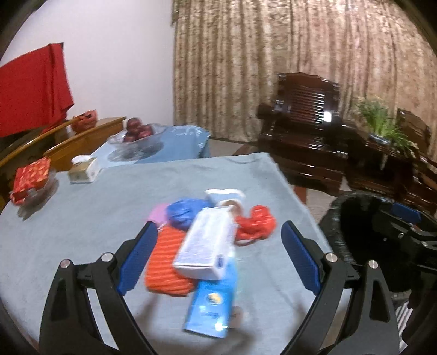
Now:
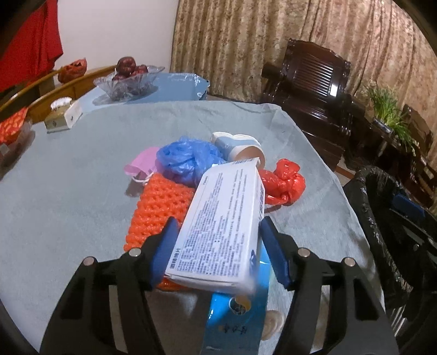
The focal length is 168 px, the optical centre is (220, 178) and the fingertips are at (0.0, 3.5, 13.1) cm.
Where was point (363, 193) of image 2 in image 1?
[333, 220]
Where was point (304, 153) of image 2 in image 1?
[281, 195]
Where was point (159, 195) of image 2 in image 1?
[168, 238]
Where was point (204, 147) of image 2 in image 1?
[197, 203]
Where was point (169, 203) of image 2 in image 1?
[174, 242]
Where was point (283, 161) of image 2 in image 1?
[256, 207]
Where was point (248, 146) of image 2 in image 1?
[228, 200]
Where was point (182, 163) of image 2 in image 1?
[181, 214]
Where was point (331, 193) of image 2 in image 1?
[302, 225]
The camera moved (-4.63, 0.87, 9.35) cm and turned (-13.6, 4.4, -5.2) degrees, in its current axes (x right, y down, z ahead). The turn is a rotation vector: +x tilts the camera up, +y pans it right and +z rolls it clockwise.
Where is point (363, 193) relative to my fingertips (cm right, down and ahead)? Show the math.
Same point in image 1: (333, 220)
Lens distortion: too large to triangulate
Depth by eye ≈ 21.1 cm
Right of the camera ≈ 24.7 cm
Down from the camera ≈ 2.5 cm
From the fingertips = (right, down, depth) - fingertips = (24.7, 2.5, 21.1) - (0.0, 3.5, 13.1) = (24.7, -1.0, 8.0) cm
Is that point where the fingertips would close? no
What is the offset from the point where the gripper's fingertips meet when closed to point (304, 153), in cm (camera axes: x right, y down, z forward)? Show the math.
Same point in image 1: (281, 195)
Lens distortion: too large to triangulate
Depth by eye ≈ 28.8 cm
Right of the camera ≈ 16.1 cm
Down from the camera ≈ -4.9 cm
From the fingertips = (right, down, depth) - fingertips = (16.1, -4.9, 28.8) - (0.0, 3.5, 13.1) = (16.1, -8.4, 15.7) cm
Is that point where the fingertips would close? no
